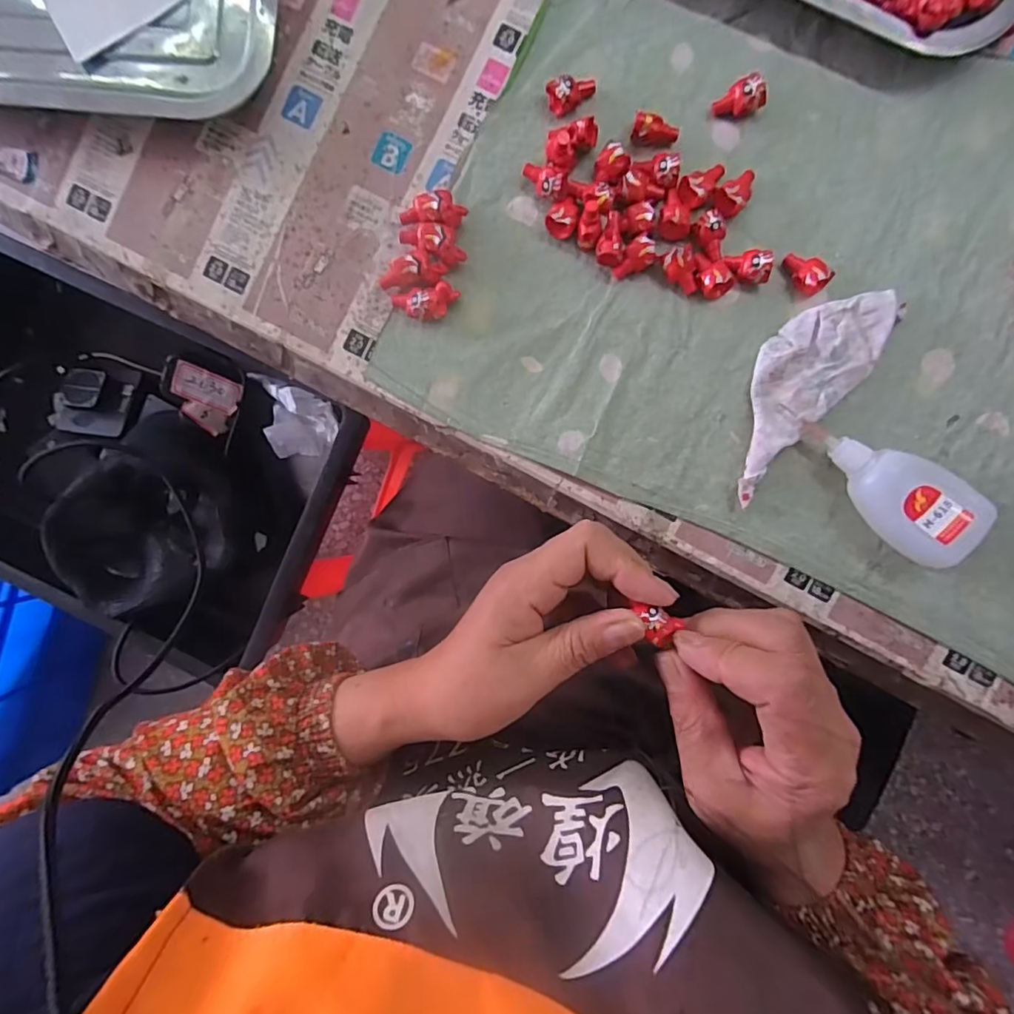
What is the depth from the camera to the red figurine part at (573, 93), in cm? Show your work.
Edges: (545, 91), (596, 91)
Actual size across the view ≈ 2.8 cm
Size in the image = 596 - 545 = 51 px
Focal length ≈ 540 px
Distance from the camera = focal length * actual size / size in the image = 540 * 2.8 / 51 = 29.6 cm
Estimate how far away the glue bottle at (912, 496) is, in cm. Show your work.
Edges: (802, 430), (978, 546)
Actual size across the view ≈ 11.0 cm
Size in the image = sqrt((978 - 802)^2 + (546 - 430)^2) = 211 px
Distance from the camera = focal length * actual size / size in the image = 540 * 11.0 / 211 = 28.2 cm
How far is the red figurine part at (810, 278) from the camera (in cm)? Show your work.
Edges: (786, 255), (822, 291)
Actual size across the view ≈ 2.7 cm
Size in the image = sqrt((822 - 786)^2 + (291 - 255)^2) = 51 px
Distance from the camera = focal length * actual size / size in the image = 540 * 2.7 / 51 = 28.6 cm
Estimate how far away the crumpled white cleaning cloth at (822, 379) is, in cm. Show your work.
Edges: (900, 306), (737, 482)
Actual size across the view ≈ 13.0 cm
Size in the image = sqrt((900 - 737)^2 + (482 - 306)^2) = 240 px
Distance from the camera = focal length * actual size / size in the image = 540 * 13.0 / 240 = 29.2 cm
